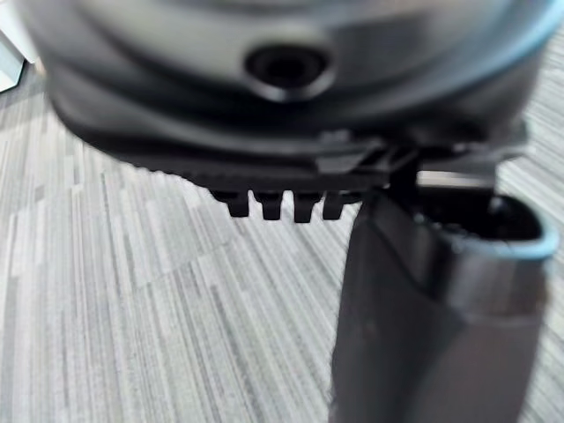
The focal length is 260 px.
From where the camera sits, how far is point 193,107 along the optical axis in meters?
0.04

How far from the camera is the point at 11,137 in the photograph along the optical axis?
1.07 m

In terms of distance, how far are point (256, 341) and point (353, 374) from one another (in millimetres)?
513

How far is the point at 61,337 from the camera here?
0.59 m

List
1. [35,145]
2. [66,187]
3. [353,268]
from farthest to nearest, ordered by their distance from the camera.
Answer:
[35,145]
[66,187]
[353,268]

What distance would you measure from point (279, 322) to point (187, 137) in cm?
54.5

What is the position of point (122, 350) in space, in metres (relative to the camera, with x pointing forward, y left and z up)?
(0.559, 0.368, -0.258)

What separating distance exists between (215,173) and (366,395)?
0.06 meters

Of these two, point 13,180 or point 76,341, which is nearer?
point 76,341

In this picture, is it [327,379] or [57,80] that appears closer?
[57,80]

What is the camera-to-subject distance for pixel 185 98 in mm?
41

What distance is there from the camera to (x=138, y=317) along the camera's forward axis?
592 millimetres

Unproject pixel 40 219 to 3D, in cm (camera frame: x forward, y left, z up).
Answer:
(79.3, 78.3, 3.2)

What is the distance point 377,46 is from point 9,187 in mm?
1340

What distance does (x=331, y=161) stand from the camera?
0.150 ft

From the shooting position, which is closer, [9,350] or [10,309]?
[9,350]

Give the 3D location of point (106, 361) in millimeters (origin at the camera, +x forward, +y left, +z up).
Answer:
(552, 400, -279)

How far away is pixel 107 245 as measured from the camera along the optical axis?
2.322 feet

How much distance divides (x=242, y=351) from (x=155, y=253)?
348 mm

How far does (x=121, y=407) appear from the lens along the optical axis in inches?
19.80

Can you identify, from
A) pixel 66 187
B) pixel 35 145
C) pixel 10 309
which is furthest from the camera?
pixel 35 145

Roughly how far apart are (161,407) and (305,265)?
0.39 m

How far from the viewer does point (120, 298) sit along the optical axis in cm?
62.2
